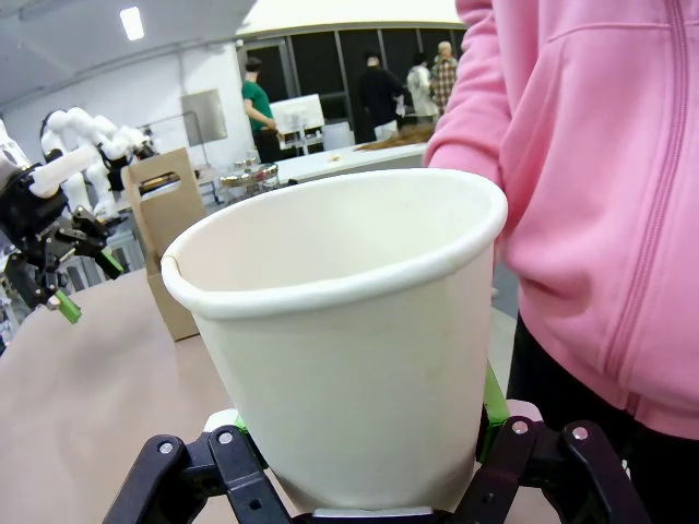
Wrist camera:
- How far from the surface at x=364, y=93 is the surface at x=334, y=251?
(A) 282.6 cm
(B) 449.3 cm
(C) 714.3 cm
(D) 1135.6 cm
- (B)
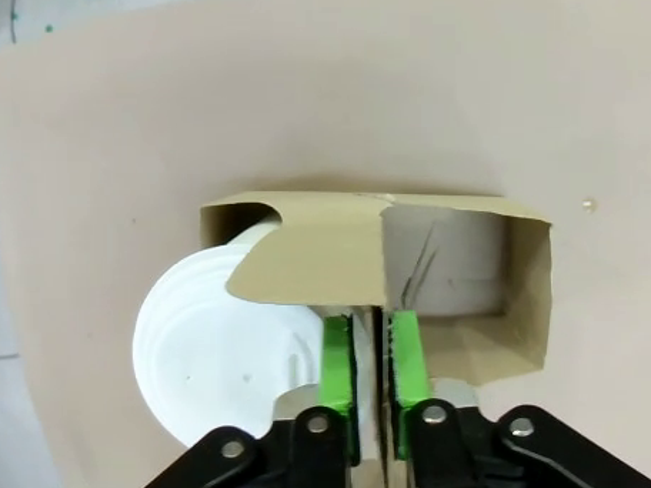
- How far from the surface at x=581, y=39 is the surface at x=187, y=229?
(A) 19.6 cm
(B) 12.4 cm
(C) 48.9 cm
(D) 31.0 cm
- (D)
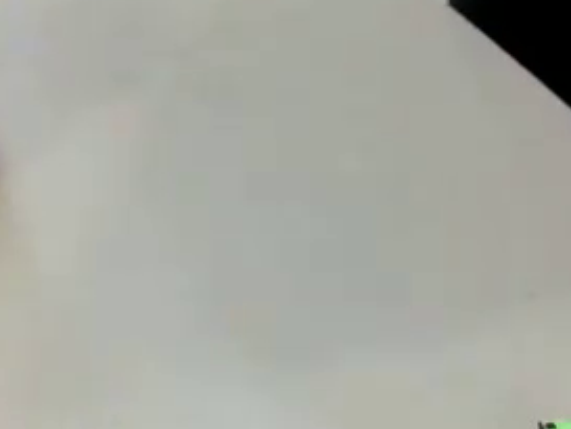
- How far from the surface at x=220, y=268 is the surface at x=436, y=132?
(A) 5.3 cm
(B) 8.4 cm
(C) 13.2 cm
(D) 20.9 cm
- (C)
